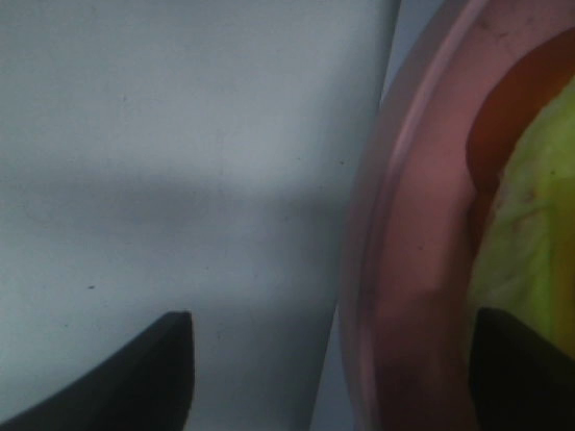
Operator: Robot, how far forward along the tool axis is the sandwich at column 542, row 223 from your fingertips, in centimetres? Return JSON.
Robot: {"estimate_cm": 1.6}
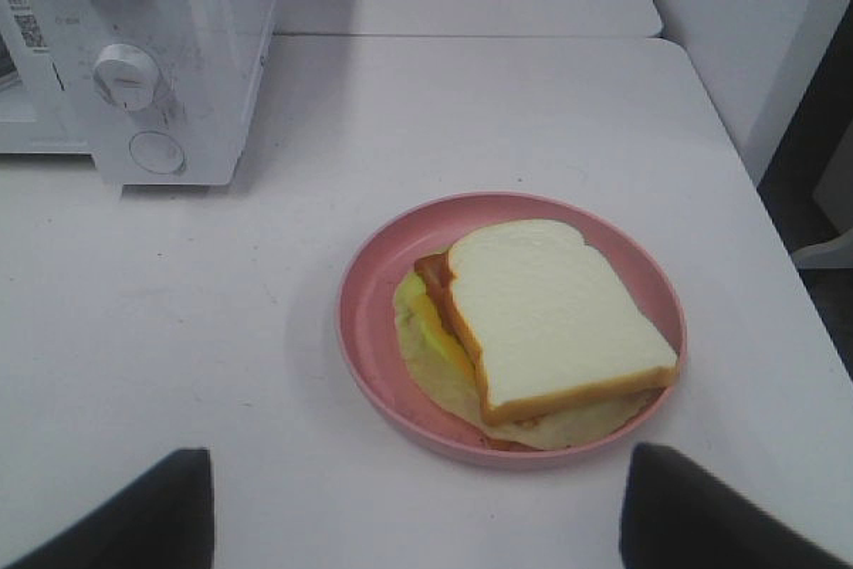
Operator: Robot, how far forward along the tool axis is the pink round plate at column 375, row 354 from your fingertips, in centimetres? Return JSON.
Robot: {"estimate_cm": 29.7}
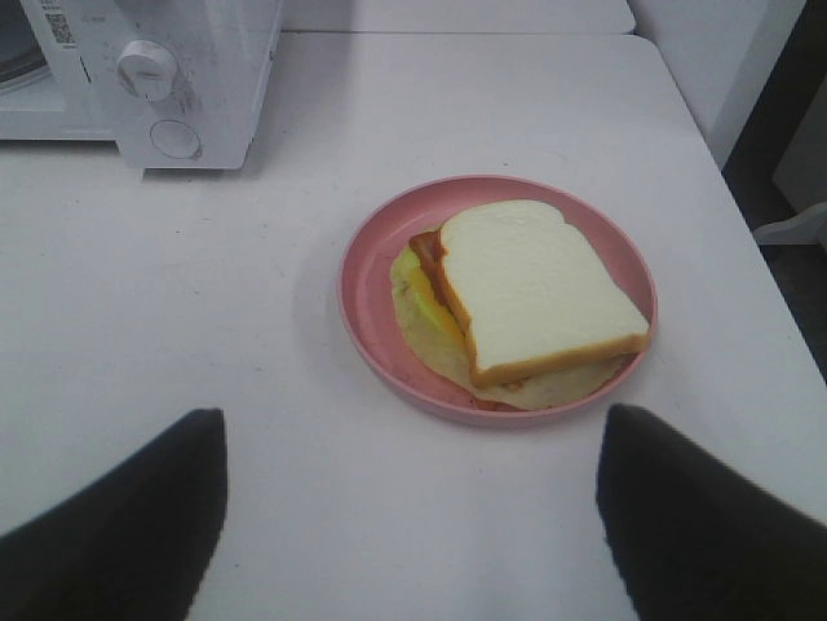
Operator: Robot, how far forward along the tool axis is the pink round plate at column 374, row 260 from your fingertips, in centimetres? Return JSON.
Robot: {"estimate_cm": 34.2}
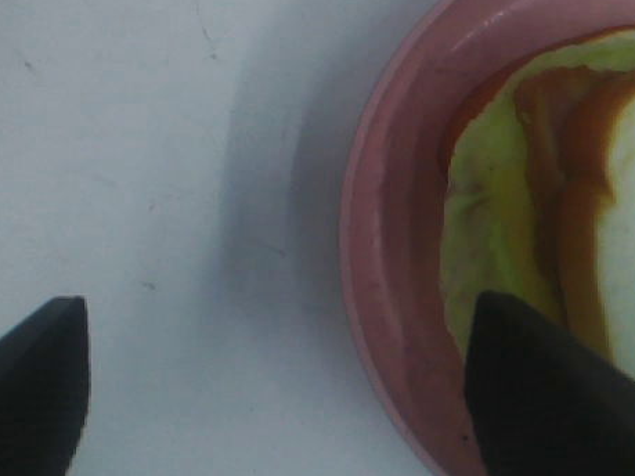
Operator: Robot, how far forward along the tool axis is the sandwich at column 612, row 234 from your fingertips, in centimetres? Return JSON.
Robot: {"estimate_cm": 7.2}
